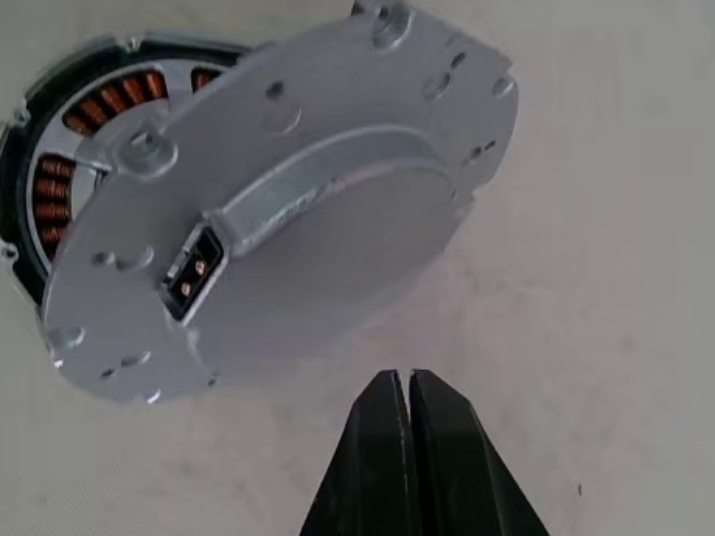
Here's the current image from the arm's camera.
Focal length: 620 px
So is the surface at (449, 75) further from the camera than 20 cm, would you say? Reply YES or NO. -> NO.
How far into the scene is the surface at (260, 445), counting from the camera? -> The z-distance from the camera to the surface at (260, 445) is 16.5 cm.
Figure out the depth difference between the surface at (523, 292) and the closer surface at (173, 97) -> The camera's distance to the surface at (523, 292) is greater than its distance to the surface at (173, 97) by 4.5 cm.
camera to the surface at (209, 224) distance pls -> In camera coordinates, the surface at (209, 224) has a depth of 9.7 cm.
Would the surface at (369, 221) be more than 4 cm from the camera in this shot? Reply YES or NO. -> YES.
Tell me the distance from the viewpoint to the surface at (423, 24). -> The range from the camera to the surface at (423, 24) is 8.9 cm.
